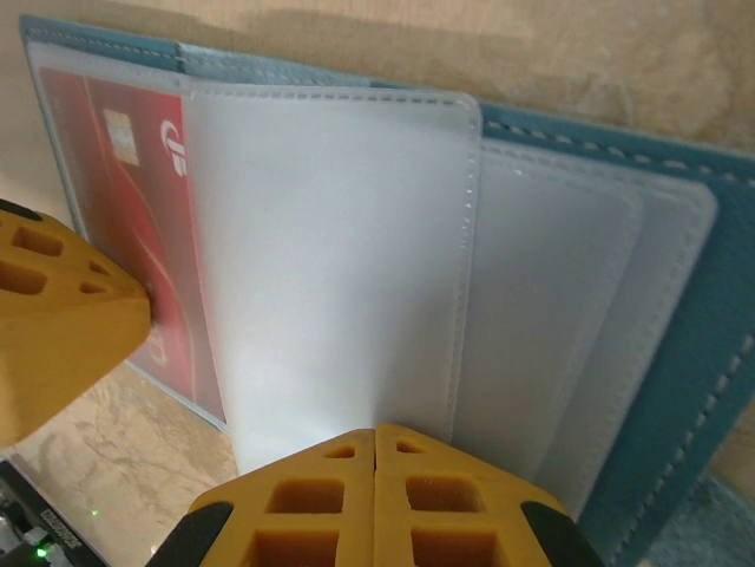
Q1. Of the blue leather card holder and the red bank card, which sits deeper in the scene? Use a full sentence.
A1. In this photo, of the blue leather card holder and the red bank card, the more distant one is the red bank card.

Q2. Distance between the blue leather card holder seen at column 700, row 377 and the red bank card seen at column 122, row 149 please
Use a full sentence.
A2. The estimated distance from the red bank card seen at column 122, row 149 to the blue leather card holder seen at column 700, row 377 is 11.9 cm.

